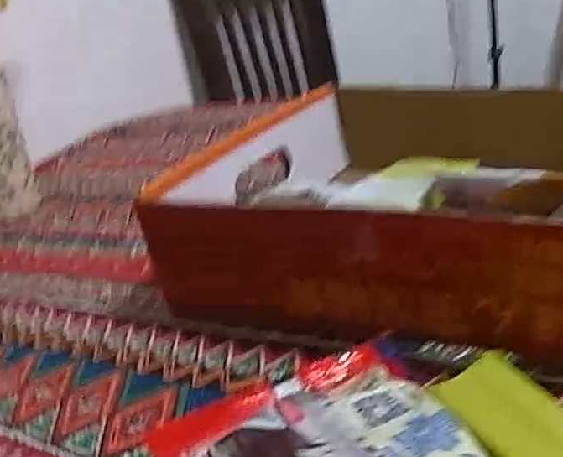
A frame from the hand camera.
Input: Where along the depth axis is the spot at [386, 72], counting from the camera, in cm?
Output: 153.0 centimetres
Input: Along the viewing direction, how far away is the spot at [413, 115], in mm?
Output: 460 millimetres
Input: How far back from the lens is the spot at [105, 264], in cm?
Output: 43.1 centimetres
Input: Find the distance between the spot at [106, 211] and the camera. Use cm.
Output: 53.8 centimetres
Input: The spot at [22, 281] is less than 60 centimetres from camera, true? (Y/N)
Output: Y
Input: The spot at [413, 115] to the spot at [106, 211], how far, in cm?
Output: 27.1 centimetres
